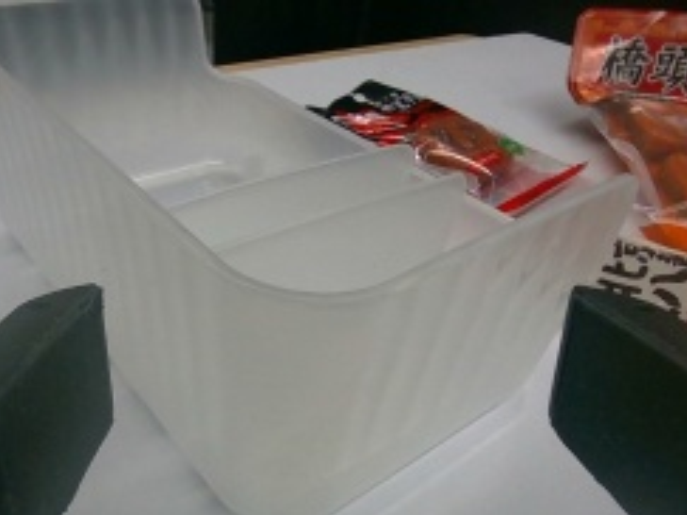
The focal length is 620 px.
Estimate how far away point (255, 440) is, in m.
0.14
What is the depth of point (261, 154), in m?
0.32
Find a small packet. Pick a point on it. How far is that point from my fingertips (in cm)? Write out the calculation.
Where the fingertips would meet: pixel (321, 313), depth ≈ 10.8 cm
Small packet: pixel (513, 176), depth ≈ 34.8 cm
Forward = object depth - fingertip depth = 34.8 - 10.8 = 24.0 cm
Right of the fingertips ≈ 12.0 cm
Down from the fingertips ≈ -8.8 cm
Straight-line distance = sqrt(forward^2 + right^2 + down^2) = sqrt(24.0^2 + 12.0^2 + (-8.8)^2) = 28.2 cm
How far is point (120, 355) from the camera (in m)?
0.20
